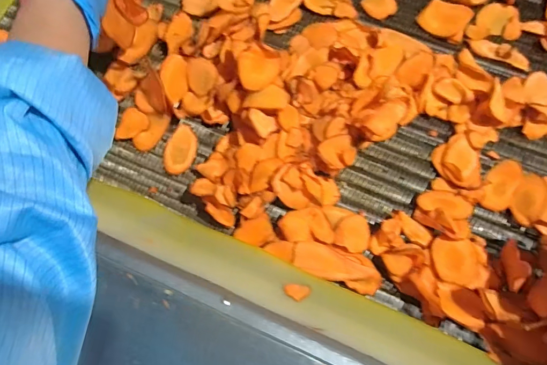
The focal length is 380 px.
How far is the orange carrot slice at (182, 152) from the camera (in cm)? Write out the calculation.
Edges: (190, 126), (170, 174)
Actual size ≈ 6.0 cm
Size in pixels = √((190 − 170)² + (174 − 126)²) = 52 px
Distance from the camera = focal length × actual size ÷ size in pixels = 380 × 6.0 ÷ 52 = 43.8 cm
